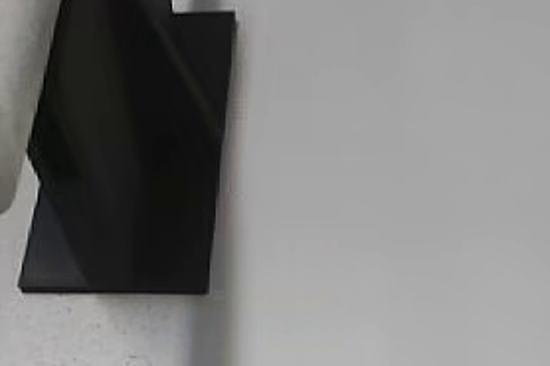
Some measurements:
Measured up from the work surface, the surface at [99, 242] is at 3.4 centimetres.
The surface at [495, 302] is 0.0 centimetres above the work surface.
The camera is 33.0 centimetres above the work surface.
